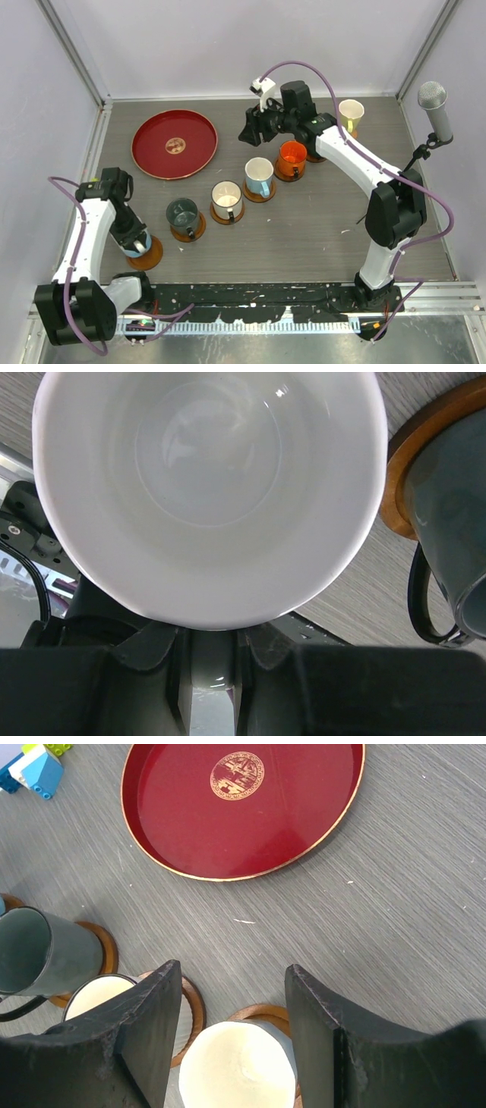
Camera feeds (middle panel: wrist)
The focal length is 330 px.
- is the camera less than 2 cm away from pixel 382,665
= Nope
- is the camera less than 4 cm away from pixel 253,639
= Nope
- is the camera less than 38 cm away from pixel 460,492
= Yep
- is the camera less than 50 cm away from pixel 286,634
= Yep
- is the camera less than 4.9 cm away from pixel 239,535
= Nope
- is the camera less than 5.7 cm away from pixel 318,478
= Nope
